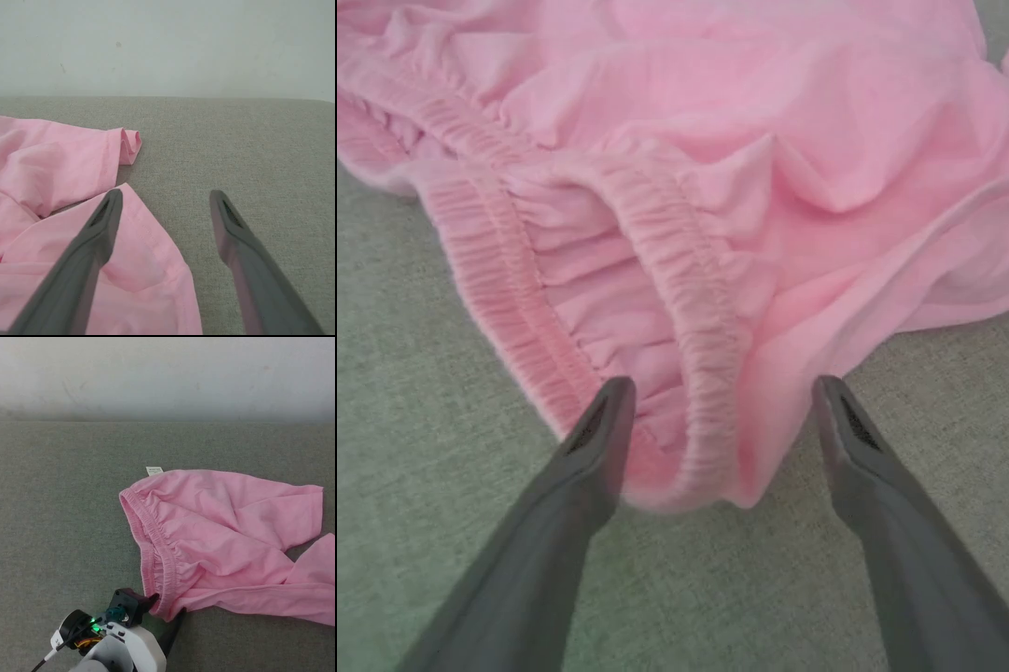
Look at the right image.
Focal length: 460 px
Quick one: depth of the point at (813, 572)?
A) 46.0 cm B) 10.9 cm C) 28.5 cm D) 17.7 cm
B

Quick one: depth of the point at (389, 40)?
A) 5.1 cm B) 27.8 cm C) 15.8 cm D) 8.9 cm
C

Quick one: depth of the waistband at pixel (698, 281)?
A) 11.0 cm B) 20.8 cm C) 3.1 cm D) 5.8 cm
A

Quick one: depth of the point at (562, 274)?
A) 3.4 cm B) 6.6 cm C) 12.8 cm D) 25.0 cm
C

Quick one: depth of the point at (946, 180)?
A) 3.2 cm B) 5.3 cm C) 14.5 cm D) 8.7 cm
C

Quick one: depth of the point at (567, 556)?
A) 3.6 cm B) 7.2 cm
B

